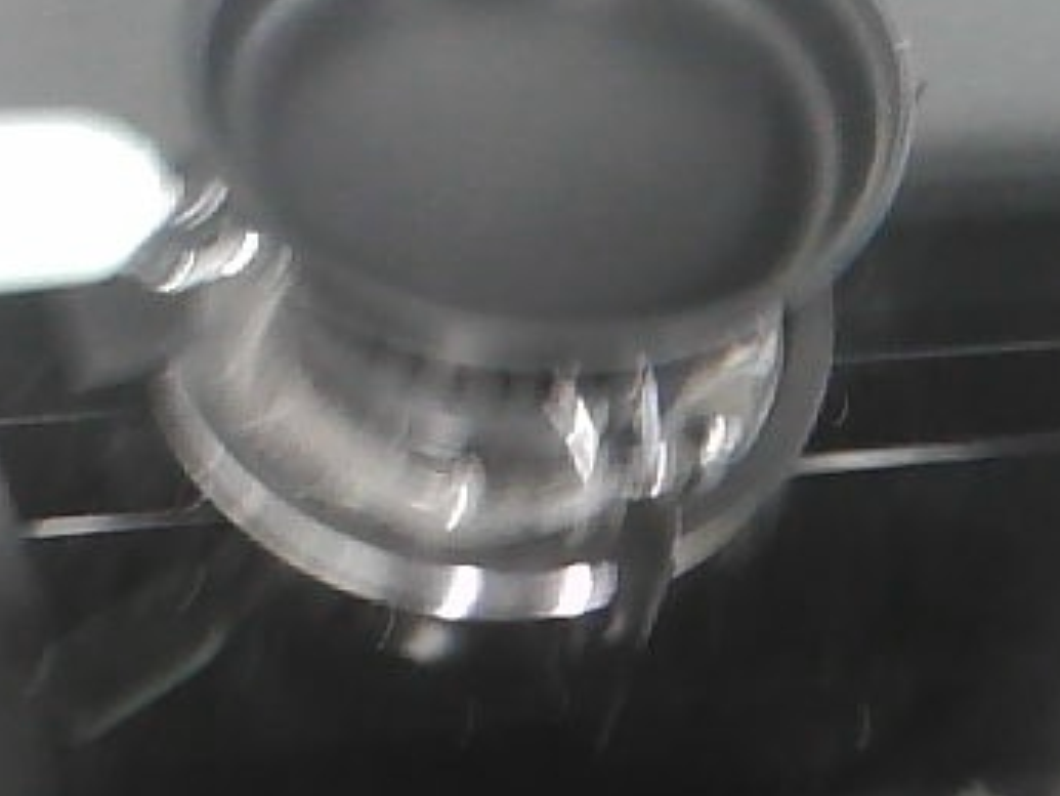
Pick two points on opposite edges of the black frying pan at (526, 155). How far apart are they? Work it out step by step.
Real size ≈ 15.3 cm
Edges: (207, 155), (904, 155)
Apparent size = 904 - 207 = 697 px
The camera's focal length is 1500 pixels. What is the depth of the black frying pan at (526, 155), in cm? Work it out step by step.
Distance = focal length × real size / apparent size = 1500 × 15.3 / 697 = 32.9 cm
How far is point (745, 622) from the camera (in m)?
0.373
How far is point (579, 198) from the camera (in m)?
0.345
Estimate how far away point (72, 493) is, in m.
0.374
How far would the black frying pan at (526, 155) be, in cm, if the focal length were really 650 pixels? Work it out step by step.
Distance = focal length × real size / apparent size = 650 × 15.3 / 697 = 14.3 cm
